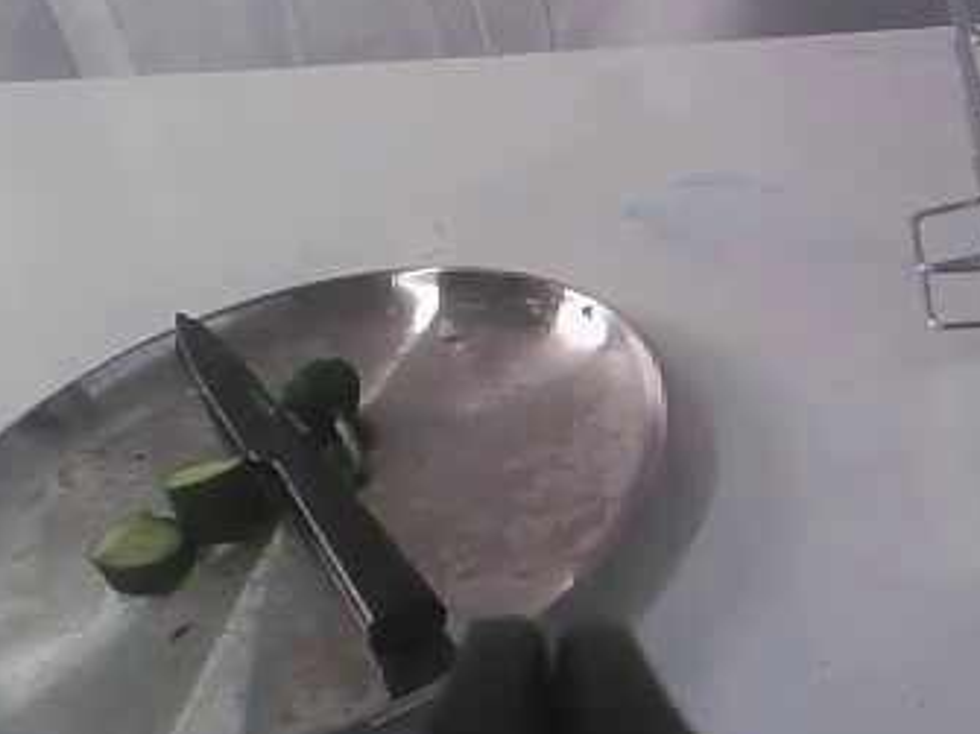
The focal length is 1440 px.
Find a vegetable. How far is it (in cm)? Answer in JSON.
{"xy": [147, 557], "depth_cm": 47.0}
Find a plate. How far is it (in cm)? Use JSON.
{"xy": [510, 390], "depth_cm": 52.5}
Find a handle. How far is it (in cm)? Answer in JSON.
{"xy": [393, 600], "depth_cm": 40.4}
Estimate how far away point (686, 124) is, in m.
0.728
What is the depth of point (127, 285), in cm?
69.8
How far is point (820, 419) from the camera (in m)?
0.482
